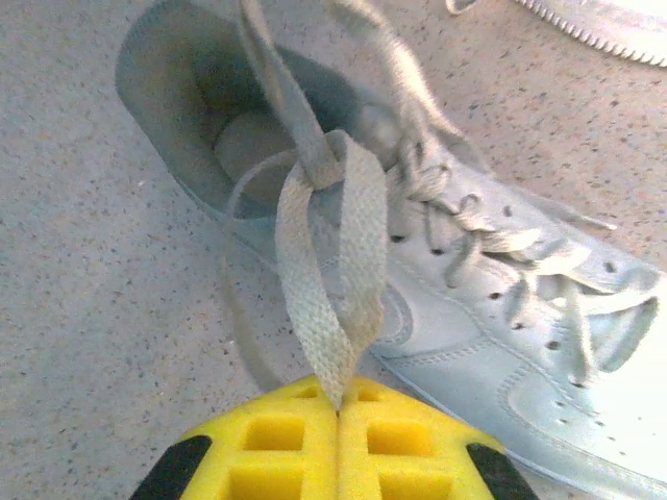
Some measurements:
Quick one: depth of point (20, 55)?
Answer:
324 millimeters
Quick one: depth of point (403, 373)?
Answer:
168 millimeters
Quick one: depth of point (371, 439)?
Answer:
71 millimeters
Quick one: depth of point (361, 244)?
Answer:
75 millimeters
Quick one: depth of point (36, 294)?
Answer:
258 millimeters
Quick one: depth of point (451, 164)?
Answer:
124 millimeters
